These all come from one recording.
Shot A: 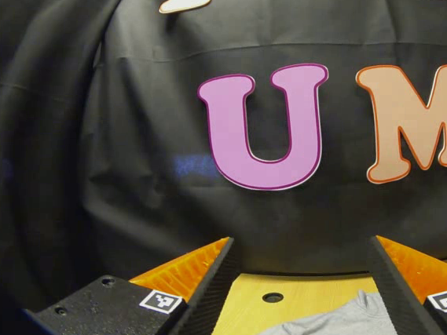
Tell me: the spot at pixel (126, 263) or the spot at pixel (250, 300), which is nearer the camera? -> The spot at pixel (250, 300).
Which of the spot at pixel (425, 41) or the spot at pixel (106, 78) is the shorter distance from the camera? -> The spot at pixel (425, 41).
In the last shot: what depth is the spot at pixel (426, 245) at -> 0.467 m.
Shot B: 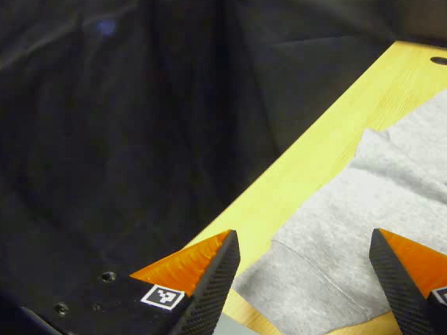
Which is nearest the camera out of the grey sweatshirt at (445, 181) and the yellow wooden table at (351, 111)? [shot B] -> The grey sweatshirt.
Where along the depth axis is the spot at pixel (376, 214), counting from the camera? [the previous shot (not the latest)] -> 0.530 m.
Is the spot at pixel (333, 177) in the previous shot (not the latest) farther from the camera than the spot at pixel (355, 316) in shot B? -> Yes.
